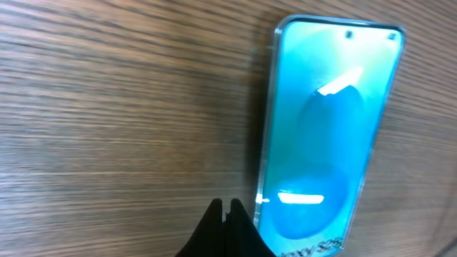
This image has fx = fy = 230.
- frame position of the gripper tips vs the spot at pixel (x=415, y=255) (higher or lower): higher
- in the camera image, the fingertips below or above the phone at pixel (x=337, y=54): below
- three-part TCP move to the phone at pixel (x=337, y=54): 48 millimeters to the right, 57 millimeters up, 34 millimeters forward
